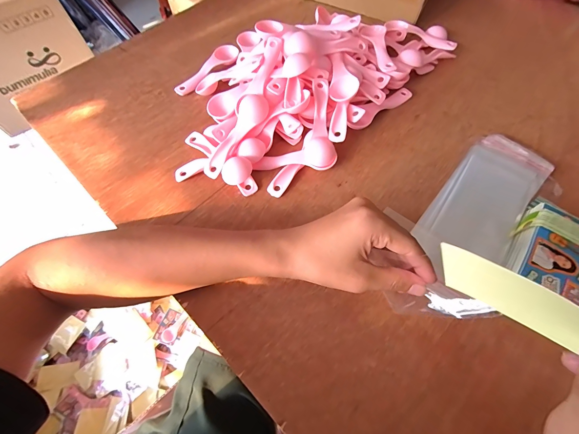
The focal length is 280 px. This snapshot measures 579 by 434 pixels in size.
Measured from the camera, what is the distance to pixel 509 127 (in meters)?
0.388

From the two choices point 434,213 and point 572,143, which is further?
point 572,143

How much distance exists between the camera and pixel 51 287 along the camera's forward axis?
0.242m

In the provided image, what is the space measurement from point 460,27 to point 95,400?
1269mm

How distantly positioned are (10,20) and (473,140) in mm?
2201

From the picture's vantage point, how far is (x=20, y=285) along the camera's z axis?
0.236m

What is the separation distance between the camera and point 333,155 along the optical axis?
343mm

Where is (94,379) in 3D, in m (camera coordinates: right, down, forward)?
(-0.573, 0.478, 0.834)

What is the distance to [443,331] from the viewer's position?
0.903 feet

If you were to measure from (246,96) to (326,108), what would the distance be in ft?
0.329

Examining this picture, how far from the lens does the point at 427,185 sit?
34.7 centimetres

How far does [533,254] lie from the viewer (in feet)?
0.893

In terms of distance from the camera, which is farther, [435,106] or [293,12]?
[293,12]

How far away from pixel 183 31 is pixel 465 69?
0.472 metres

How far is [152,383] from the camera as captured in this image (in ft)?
2.693

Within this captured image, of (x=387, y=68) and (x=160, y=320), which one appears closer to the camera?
(x=387, y=68)

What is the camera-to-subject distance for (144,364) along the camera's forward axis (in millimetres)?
816

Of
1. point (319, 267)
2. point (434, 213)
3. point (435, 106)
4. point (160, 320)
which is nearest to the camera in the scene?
point (319, 267)

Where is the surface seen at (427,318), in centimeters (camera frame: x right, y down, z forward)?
(13.6, 10.0, 27.9)

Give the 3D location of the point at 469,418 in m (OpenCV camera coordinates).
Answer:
(0.156, 0.175, 0.246)

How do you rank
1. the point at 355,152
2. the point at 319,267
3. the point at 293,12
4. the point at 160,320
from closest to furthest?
the point at 319,267 → the point at 355,152 → the point at 293,12 → the point at 160,320

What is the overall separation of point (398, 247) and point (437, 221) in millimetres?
124

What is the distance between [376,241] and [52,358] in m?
1.133
